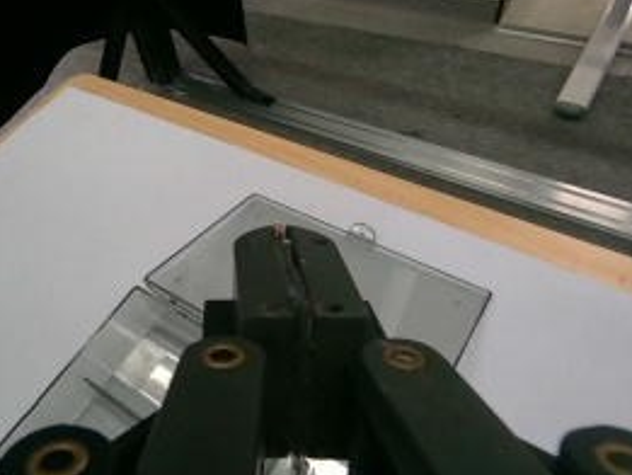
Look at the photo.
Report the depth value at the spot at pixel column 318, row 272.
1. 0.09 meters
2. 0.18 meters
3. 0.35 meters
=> 1.
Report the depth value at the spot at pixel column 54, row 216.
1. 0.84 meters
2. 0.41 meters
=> 2.
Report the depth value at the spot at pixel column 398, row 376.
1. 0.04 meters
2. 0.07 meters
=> 2.
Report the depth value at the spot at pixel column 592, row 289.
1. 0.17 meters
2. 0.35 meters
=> 2.
